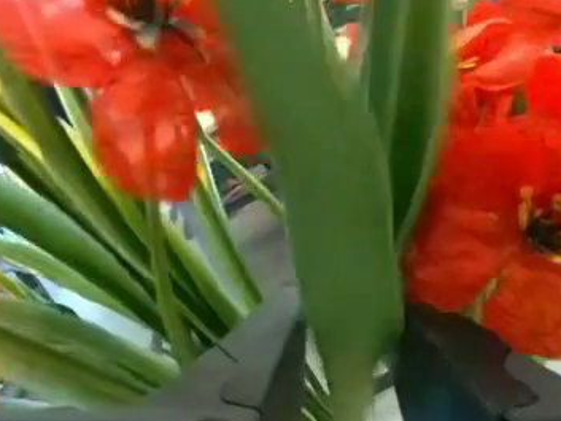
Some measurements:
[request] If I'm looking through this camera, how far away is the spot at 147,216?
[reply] 0.100 meters
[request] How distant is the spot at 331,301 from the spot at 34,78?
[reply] 0.062 meters
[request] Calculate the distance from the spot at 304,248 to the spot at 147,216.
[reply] 0.034 meters
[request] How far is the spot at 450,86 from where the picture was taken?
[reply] 0.085 meters
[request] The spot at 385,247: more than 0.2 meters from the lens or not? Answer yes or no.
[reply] no
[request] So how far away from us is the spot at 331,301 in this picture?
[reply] 0.088 meters
